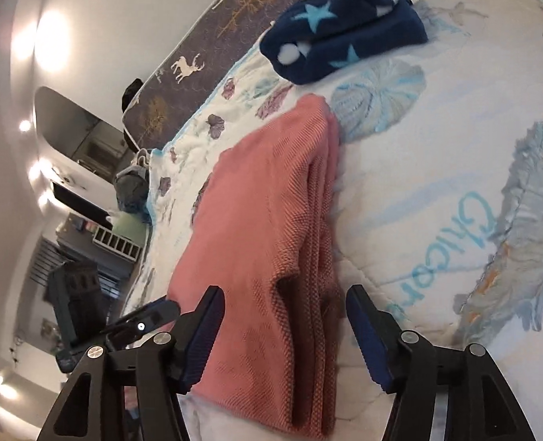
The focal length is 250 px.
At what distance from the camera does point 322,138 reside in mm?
157

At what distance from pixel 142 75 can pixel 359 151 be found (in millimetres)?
1680

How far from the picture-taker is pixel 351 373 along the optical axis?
90 mm

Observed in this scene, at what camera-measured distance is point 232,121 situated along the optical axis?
74.2 cm

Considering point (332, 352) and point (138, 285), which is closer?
point (332, 352)

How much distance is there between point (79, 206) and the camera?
10.236 feet

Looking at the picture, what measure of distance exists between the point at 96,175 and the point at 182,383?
11.153 ft

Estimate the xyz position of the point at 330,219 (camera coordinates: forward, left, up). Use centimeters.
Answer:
(14.5, -3.5, 0.1)

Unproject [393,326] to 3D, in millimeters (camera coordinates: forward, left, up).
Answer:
(74, -43, -38)

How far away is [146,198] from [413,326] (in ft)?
4.639

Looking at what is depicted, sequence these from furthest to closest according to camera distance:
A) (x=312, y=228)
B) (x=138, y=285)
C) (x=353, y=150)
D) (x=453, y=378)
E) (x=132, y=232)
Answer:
(x=132, y=232) → (x=138, y=285) → (x=353, y=150) → (x=312, y=228) → (x=453, y=378)

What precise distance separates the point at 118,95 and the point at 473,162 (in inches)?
78.55

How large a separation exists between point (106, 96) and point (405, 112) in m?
2.048

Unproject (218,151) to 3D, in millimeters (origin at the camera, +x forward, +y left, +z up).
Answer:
(457, 102, 132)

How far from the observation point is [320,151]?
0.507ft

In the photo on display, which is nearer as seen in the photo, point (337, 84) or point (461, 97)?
point (461, 97)

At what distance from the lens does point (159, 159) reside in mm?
1247

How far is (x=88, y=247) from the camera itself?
349.0cm

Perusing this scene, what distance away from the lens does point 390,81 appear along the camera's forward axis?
0.167 metres

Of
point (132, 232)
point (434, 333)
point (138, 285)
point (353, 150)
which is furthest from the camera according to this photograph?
point (132, 232)

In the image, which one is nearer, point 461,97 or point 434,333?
point 434,333

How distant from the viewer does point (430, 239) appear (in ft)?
0.305

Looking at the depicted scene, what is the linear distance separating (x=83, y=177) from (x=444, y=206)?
3527 millimetres
